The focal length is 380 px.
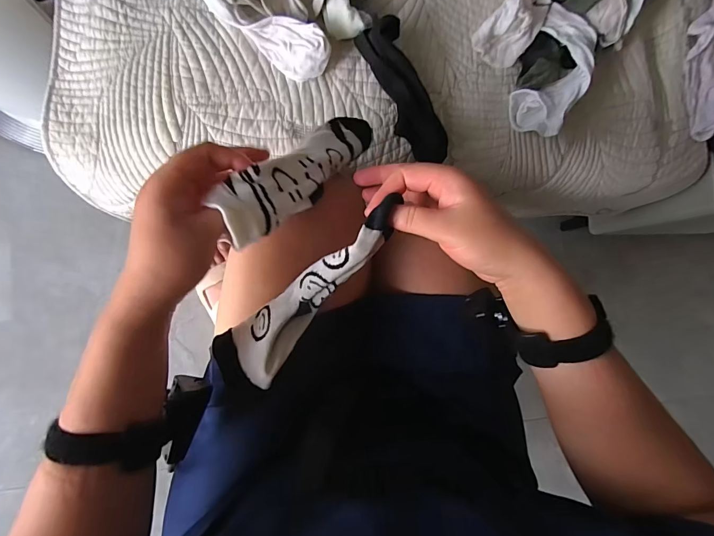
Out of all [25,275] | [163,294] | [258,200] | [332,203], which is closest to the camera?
[163,294]

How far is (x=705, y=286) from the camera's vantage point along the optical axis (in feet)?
3.22

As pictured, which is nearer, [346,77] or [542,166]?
[346,77]

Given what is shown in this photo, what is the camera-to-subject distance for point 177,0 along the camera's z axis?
1.362 ft

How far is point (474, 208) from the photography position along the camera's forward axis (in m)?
0.28

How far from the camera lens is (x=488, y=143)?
0.47m

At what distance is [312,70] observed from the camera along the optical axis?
1.382 feet

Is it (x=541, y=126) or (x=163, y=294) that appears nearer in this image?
(x=163, y=294)

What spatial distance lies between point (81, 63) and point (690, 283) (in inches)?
52.68

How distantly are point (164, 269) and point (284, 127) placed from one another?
0.782 feet

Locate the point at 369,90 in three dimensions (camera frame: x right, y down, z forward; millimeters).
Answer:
(15, -210, 444)

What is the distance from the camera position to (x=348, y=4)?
0.41 metres

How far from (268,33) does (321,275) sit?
292mm

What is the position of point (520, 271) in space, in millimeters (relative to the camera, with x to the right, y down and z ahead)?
(122, 3, 281)

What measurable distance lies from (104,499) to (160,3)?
48.0 cm

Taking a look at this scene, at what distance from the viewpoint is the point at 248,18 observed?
41.7 cm

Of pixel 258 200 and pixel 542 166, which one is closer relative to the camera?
pixel 258 200

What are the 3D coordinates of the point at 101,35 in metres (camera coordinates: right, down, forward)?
(-0.284, -0.259, 0.417)

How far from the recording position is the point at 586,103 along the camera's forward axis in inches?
19.23

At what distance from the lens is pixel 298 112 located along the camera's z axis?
0.43 m

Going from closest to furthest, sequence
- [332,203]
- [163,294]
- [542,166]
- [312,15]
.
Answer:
[163,294], [332,203], [312,15], [542,166]

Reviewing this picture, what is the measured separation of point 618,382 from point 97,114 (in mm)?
569

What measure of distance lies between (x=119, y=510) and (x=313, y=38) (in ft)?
1.51
